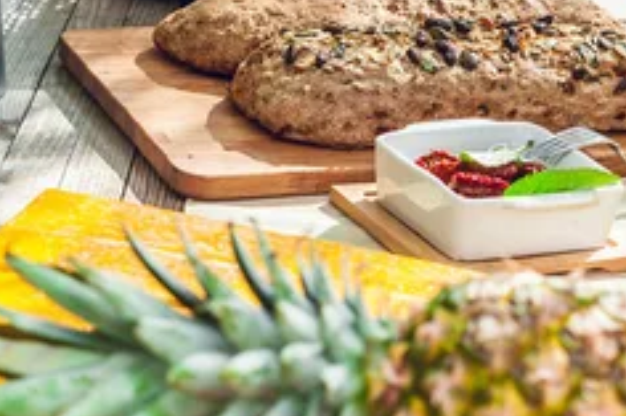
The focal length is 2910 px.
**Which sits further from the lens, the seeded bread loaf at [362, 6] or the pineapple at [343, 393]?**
The seeded bread loaf, I'd say.

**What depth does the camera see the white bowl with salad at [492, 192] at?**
I'd estimate 59.2 inches.

